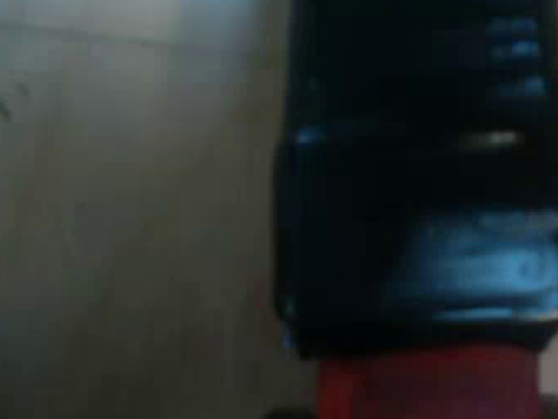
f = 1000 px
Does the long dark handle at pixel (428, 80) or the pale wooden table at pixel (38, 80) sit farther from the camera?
the pale wooden table
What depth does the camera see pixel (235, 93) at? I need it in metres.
0.117 metres
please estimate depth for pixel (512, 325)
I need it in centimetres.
8.2 centimetres
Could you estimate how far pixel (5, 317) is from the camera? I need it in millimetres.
120 millimetres
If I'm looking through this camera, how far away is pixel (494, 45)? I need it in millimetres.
82 millimetres
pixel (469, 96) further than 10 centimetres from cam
no
